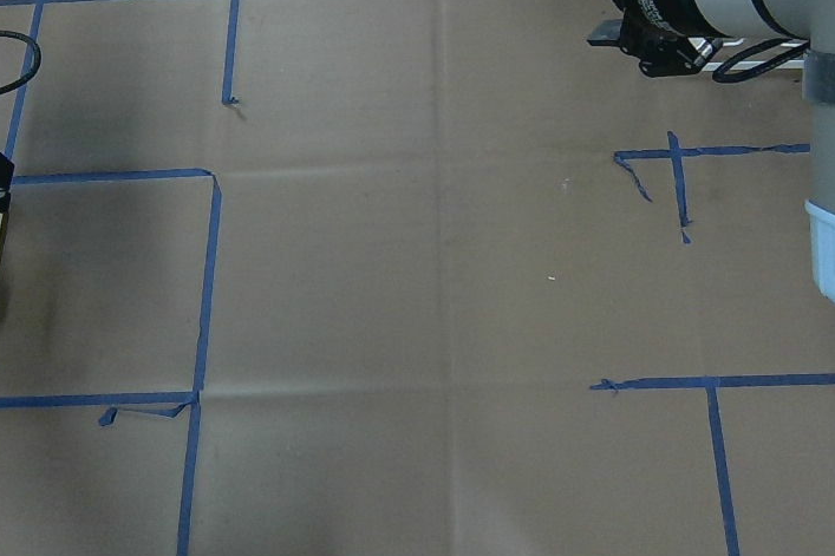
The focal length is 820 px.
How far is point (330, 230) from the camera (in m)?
0.861
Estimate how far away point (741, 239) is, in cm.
83.1
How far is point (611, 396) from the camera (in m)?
0.774
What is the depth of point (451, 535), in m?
0.734
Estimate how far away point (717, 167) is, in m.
0.866
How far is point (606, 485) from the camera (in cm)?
74.3
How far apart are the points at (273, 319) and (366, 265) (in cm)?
10.8
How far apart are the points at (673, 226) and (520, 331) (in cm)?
19.2
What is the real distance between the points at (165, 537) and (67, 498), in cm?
10.3
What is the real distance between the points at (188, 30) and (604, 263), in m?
0.552
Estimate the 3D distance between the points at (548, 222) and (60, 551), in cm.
55.2
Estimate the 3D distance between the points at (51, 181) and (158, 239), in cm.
14.6
